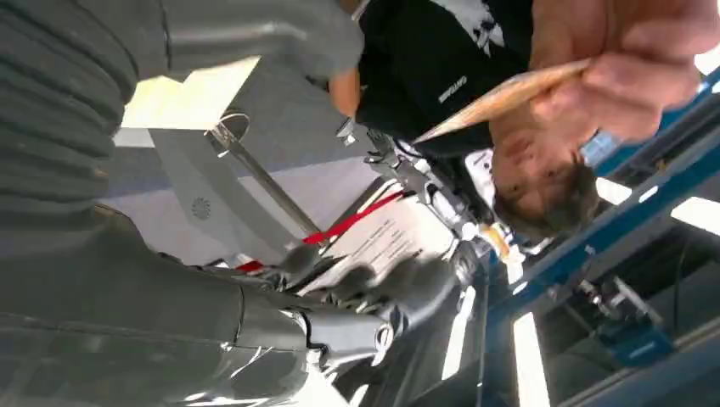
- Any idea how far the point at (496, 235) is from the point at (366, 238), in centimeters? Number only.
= 654.1
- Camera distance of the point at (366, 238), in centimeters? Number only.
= 856.9
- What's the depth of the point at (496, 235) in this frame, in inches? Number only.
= 82.1
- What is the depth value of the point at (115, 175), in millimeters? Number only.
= 1808
